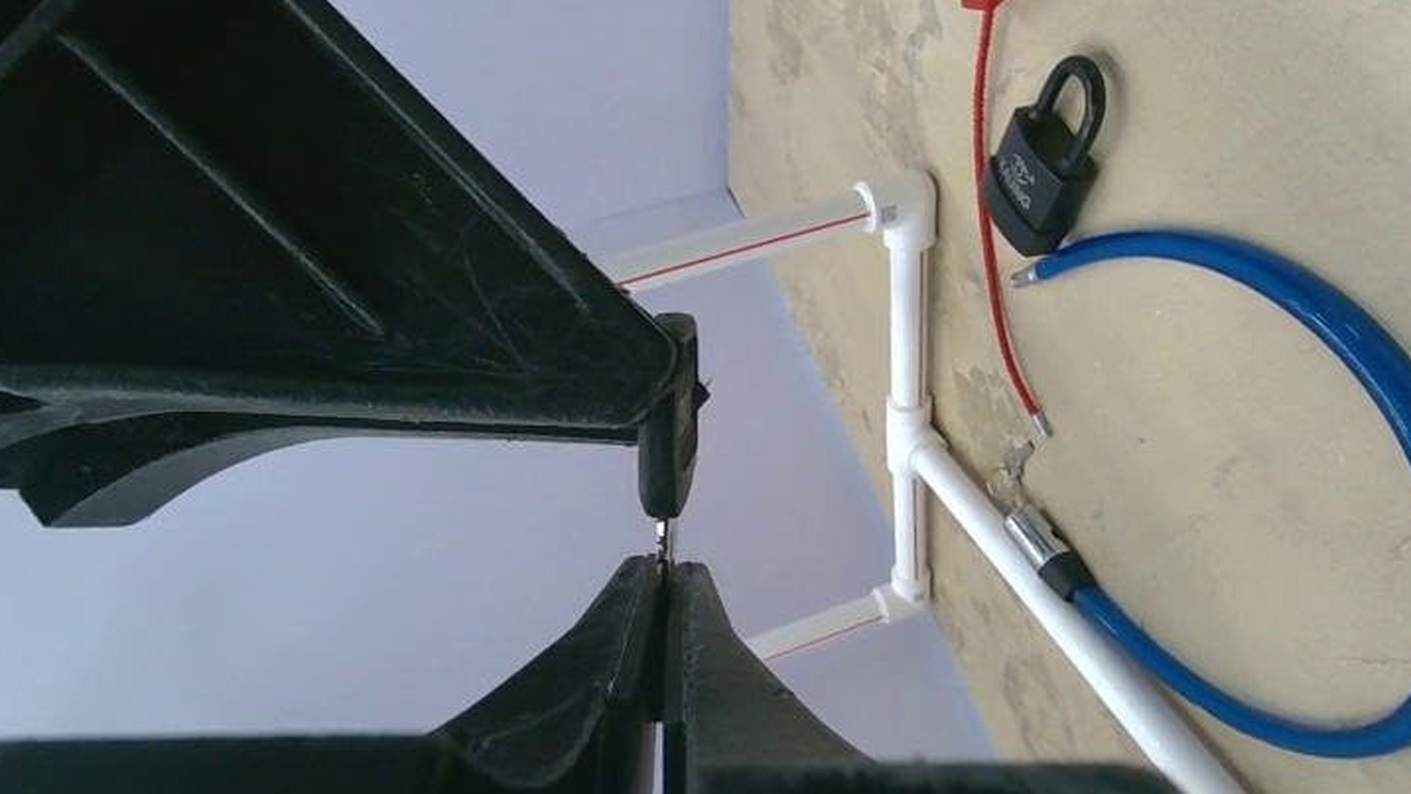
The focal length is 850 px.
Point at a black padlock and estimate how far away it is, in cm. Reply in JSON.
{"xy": [1039, 172], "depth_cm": 38.8}
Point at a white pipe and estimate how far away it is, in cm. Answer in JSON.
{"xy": [753, 239], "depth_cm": 51.7}
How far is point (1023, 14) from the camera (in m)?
0.405
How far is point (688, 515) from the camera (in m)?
0.863
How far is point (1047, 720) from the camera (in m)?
0.608
